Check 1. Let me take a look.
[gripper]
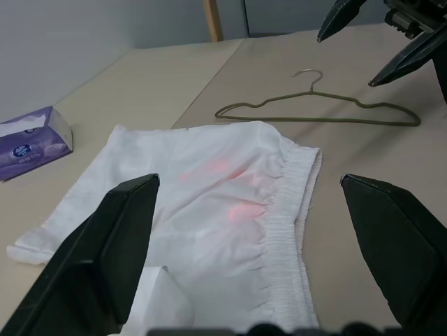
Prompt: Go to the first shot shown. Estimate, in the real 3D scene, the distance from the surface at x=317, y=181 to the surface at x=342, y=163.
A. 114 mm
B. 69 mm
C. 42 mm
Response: C.

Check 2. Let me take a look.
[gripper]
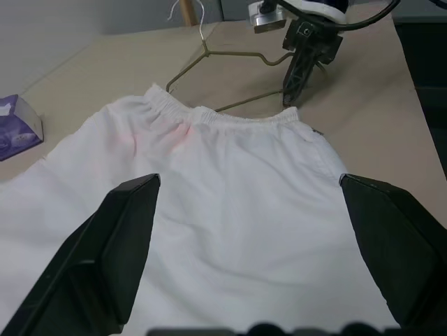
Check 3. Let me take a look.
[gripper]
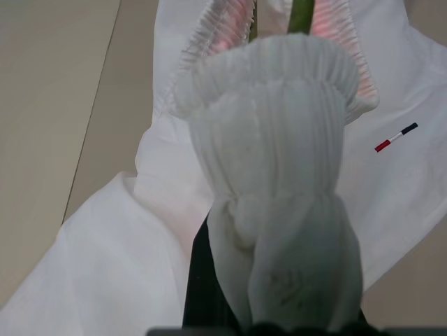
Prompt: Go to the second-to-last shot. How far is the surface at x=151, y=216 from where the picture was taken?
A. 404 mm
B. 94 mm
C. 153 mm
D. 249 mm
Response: B.

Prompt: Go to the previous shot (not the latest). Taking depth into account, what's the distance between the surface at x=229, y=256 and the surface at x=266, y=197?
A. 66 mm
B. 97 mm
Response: A.

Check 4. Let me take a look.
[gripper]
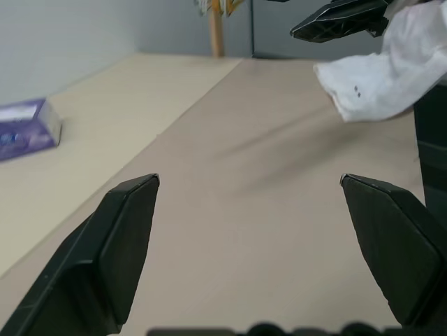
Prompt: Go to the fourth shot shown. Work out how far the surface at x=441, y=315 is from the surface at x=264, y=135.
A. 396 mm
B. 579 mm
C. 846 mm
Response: A.

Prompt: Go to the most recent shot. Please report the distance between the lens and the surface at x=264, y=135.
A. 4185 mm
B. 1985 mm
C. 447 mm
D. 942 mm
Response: C.

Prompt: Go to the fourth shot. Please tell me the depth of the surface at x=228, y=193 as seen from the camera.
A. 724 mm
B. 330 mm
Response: B.

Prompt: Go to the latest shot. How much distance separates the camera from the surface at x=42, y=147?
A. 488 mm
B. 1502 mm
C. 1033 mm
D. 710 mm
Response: A.

